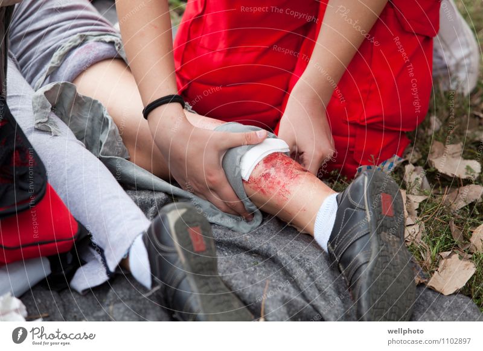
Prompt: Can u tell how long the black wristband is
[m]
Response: around 0.07m

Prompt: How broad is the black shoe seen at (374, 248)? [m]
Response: around 0.12m

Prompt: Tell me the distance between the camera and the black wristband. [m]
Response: around 1.28m

